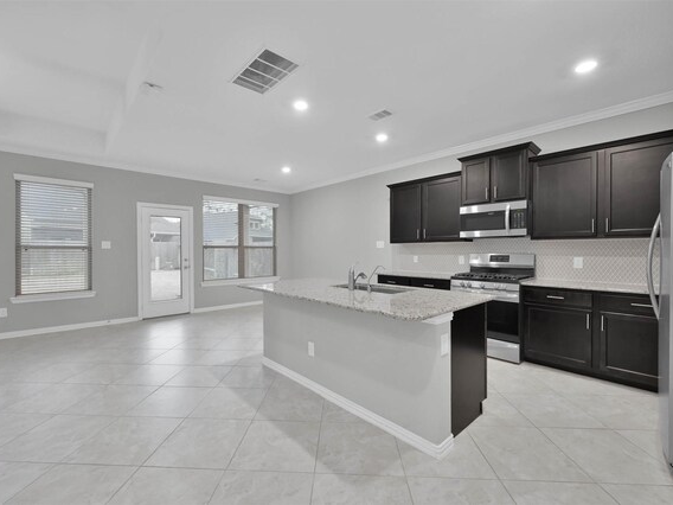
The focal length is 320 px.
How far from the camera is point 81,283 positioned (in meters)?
4.86

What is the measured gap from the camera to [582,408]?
8.21 feet

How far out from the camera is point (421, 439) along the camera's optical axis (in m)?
1.99

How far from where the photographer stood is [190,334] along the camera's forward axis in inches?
179

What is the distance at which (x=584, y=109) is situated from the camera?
3.40 m

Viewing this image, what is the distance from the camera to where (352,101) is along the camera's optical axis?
3.15 metres

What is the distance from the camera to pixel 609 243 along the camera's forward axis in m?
3.35

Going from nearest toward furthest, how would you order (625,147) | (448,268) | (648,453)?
(648,453), (625,147), (448,268)

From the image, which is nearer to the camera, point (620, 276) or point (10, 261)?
point (620, 276)

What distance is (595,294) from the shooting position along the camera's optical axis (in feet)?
9.79

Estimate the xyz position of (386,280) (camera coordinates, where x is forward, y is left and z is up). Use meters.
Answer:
(4.77, -0.75, -0.42)

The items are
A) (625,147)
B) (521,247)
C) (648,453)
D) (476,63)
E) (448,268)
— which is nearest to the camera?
(648,453)

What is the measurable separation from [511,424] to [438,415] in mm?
725

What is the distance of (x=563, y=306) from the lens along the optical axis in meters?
3.17

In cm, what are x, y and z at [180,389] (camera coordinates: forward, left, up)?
(279, 140, -123)

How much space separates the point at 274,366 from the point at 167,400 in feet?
3.32

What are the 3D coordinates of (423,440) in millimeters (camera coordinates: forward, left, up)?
(1979, -536, -1165)

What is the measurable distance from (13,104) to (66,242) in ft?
6.40

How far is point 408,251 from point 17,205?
5.77m

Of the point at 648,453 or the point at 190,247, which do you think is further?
the point at 190,247

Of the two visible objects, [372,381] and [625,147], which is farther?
[625,147]

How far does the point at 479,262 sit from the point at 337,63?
307 centimetres

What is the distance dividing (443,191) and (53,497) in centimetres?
456
